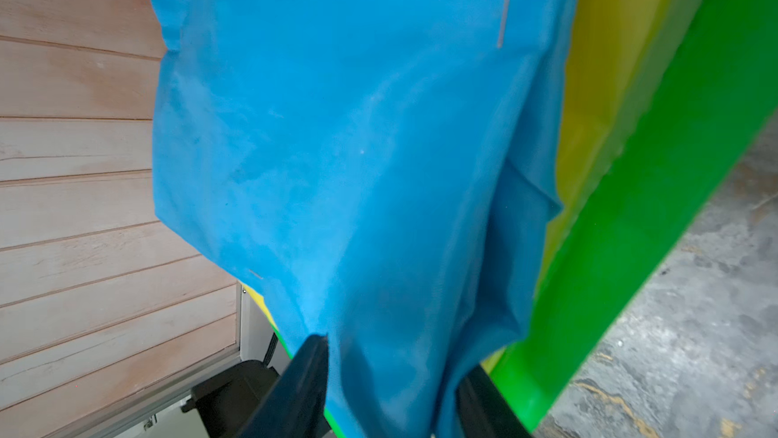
Along its own axes, the gripper should go toward the blue raincoat at (345, 124) by two centimetres left and six centimetres up.
Looking down the gripper's axis, the fingertips are behind the blue raincoat at (345, 124) by four centimetres.
